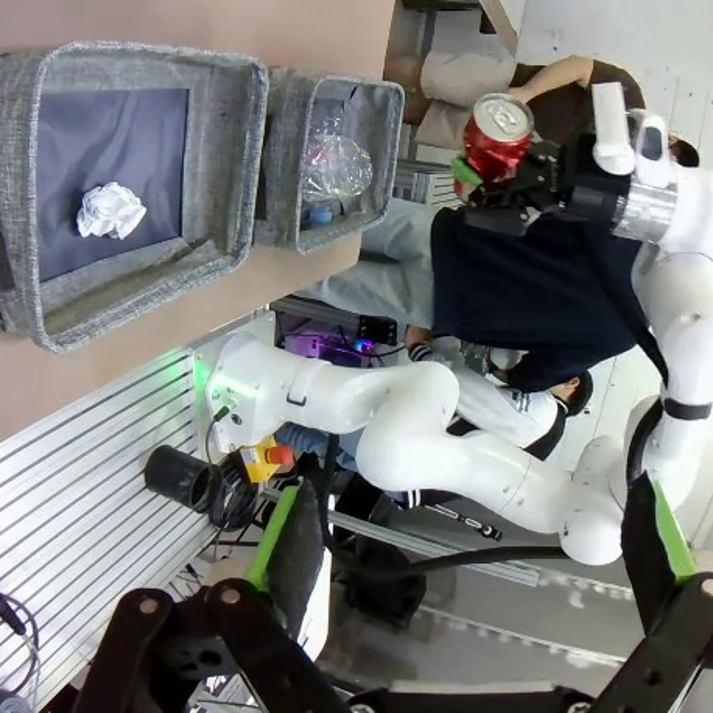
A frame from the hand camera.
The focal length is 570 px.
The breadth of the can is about 5.8 centimetres.
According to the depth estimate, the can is 45.8 centimetres from the camera.
